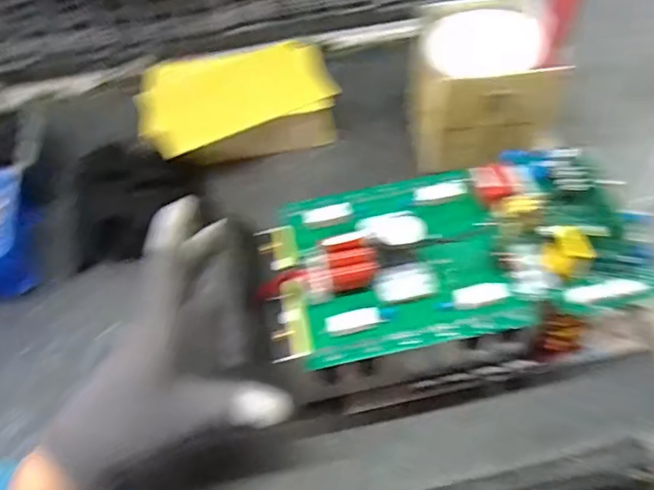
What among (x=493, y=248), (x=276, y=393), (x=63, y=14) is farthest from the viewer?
(x=63, y=14)

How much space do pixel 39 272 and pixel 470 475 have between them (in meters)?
0.383

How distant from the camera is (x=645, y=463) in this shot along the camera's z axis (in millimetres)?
343

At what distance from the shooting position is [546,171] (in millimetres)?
358

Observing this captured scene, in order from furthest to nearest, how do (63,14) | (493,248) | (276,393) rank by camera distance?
(63,14), (493,248), (276,393)

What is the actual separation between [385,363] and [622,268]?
16.7 cm

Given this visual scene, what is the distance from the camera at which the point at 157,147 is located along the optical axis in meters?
0.472

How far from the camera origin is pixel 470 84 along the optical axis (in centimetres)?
43.3

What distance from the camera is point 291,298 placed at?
1.089ft

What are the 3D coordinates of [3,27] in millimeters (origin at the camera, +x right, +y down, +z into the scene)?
(-378, -255, 628)

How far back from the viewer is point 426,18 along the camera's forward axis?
0.473 metres

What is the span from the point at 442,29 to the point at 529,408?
320 mm

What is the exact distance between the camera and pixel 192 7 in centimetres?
62.5

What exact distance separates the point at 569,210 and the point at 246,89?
332 mm

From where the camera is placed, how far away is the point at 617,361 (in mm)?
379

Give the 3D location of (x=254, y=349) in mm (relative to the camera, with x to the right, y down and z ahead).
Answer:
(-43, 62, 310)

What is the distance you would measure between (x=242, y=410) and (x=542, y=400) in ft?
0.708

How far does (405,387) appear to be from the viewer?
379 millimetres

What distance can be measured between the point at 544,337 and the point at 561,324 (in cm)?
1.6

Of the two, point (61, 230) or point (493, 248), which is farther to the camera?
point (61, 230)

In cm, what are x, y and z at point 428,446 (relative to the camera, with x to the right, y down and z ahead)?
(7.2, 14.3, 36.5)

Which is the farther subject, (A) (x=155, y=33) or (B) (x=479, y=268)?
(A) (x=155, y=33)

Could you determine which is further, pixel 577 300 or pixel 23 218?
pixel 23 218
